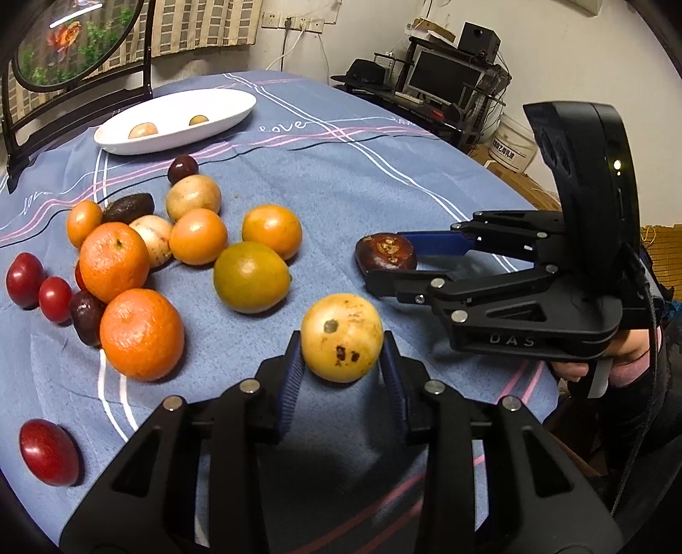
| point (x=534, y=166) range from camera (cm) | 104.0 |
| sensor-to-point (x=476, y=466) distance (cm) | 8.7 |
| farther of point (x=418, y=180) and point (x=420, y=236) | point (x=418, y=180) |
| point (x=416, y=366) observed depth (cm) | 9.0 |
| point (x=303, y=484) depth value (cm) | 8.4 |
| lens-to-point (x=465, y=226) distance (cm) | 16.5 |
